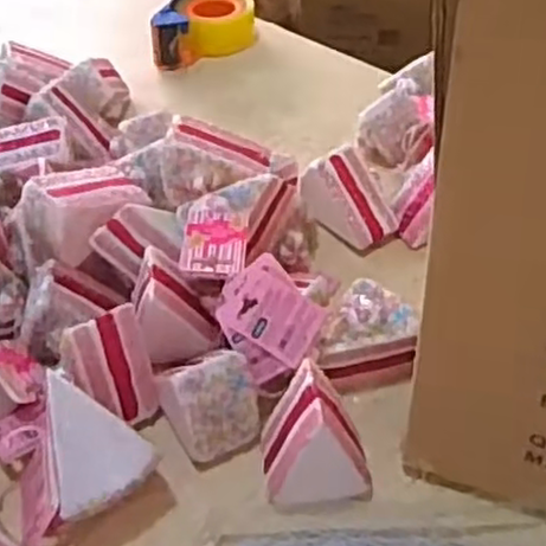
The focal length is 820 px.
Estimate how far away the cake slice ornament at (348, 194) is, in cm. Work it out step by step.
Endpoints: (322, 157), (371, 253)
Actual size ≈ 9.6 cm
Size in pixels = sqrt((371 - 322)^2 + (253 - 157)^2) = 108 px
Depth = focal length * actual size / size in pixels = 820 * 9.6 / 108 = 72.9 cm
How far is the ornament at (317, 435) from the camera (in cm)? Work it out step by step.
Endpoints: (310, 359), (310, 510)
Actual size ≈ 9.5 cm
Size in pixels = 510 - 359 = 151 px
Depth = focal length * actual size / size in pixels = 820 * 9.5 / 151 = 51.6 cm
